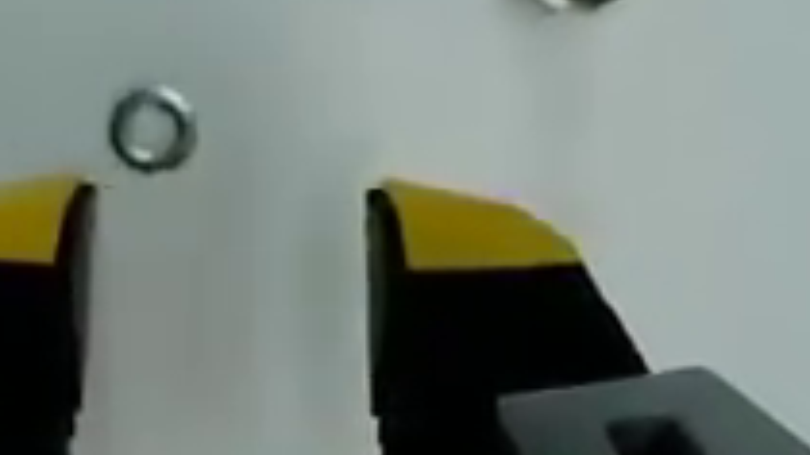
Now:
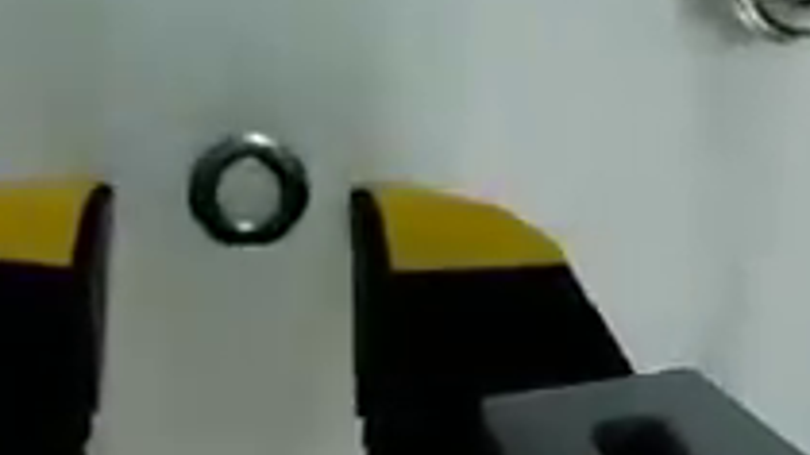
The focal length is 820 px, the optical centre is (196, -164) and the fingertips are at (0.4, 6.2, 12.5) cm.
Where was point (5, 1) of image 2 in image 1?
out of view
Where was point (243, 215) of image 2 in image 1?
[144, 146]
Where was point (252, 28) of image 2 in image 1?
[155, 16]
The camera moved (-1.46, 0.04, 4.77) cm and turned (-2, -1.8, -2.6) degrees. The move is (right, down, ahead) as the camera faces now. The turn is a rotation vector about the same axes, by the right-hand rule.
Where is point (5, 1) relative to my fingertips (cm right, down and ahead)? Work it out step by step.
Match in image 1: out of view, so can't triangulate
Depth by eye ~ 13.3 cm
Right of the camera ~ -3.2 cm
Down from the camera ~ 2.8 cm
From the fingertips = (right, down, depth) - fingertips = (-3.2, 2.8, 13.3) - (0.4, 6.2, 12.5) = (-3.6, -3.4, 0.8) cm
Is that point where the fingertips would close? no
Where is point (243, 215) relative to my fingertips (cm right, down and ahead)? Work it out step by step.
Match in image 1: (144, 146)
Lens distortion: too large to triangulate
Depth by eye ~ 12.1 cm
Right of the camera ~ 0.7 cm
Down from the camera ~ 6.1 cm
From the fingertips = (right, down, depth) - fingertips = (0.7, 6.1, 12.1) - (0.4, 6.2, 12.5) = (0.3, -0.1, -0.4) cm
Is that point where the fingertips would close? yes
